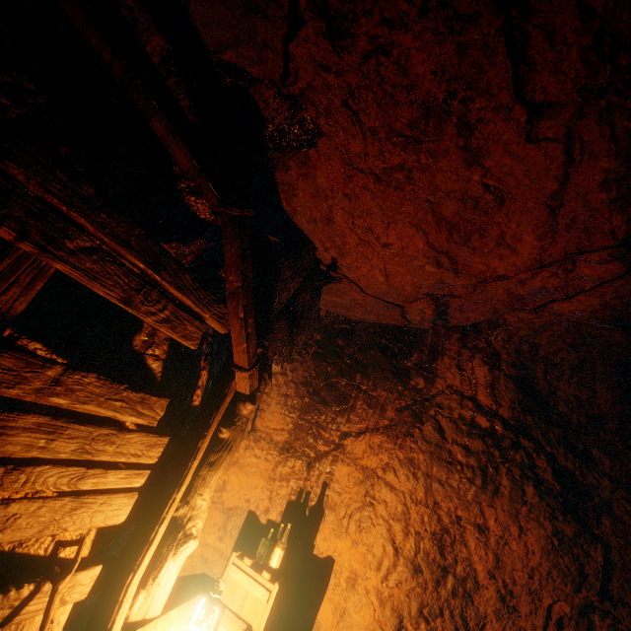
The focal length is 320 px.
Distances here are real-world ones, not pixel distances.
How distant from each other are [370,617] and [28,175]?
4.82 m

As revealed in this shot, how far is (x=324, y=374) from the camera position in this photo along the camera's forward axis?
520 centimetres

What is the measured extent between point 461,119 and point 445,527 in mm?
4121

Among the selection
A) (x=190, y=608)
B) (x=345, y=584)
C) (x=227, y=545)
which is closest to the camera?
(x=190, y=608)

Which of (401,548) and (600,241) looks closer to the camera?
(600,241)

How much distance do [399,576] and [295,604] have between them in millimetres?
1437

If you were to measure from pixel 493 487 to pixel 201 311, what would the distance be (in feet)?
12.5

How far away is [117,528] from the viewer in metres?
2.71

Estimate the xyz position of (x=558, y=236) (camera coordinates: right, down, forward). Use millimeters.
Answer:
(1738, -567, 2256)

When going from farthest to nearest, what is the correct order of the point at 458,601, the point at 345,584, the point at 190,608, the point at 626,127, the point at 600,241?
1. the point at 345,584
2. the point at 458,601
3. the point at 190,608
4. the point at 600,241
5. the point at 626,127

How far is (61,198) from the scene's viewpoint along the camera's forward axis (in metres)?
1.69

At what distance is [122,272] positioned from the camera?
2.09 meters

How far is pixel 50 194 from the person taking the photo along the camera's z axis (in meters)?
1.64

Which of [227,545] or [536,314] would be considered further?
[227,545]

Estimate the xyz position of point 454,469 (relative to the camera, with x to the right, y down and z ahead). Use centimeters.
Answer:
(169, 188, 384)

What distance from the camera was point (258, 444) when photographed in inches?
189

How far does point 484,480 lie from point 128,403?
3873 mm

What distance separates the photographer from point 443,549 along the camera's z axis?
3.61 metres

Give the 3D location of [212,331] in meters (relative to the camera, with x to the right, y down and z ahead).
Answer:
(-1.23, 0.19, 3.75)

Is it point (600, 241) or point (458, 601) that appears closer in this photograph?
point (600, 241)

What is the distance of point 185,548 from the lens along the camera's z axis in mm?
2949

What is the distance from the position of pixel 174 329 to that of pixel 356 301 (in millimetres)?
2876

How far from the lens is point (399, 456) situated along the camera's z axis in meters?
4.09
